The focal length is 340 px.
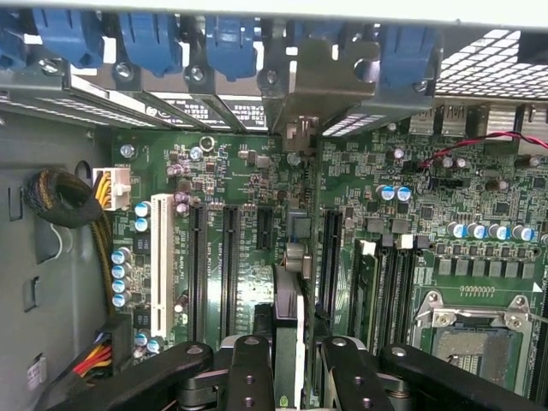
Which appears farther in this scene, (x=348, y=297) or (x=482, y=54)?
(x=348, y=297)

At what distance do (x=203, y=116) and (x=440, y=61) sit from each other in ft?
0.313

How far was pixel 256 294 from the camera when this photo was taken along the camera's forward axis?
0.695ft

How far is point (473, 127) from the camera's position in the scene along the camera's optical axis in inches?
7.17

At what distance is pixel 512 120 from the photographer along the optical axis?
17.1 centimetres

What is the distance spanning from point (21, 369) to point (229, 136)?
0.153 m

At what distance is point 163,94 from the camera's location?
10.0 cm

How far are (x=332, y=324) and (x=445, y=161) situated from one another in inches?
4.67

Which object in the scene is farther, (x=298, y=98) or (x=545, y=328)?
(x=545, y=328)

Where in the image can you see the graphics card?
(286,296)

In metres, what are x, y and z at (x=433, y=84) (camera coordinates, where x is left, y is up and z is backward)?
(-0.044, 0.035, -0.092)

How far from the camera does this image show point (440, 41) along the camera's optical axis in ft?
0.311

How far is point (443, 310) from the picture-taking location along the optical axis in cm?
21.0

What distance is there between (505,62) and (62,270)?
21.3cm

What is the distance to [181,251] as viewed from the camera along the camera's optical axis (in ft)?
0.684

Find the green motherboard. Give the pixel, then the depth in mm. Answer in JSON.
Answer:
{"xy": [241, 171], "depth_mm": 203}

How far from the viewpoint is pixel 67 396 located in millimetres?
162

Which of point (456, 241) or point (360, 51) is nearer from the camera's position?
point (360, 51)

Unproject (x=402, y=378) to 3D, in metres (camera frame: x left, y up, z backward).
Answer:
(-0.036, -0.048, -0.094)
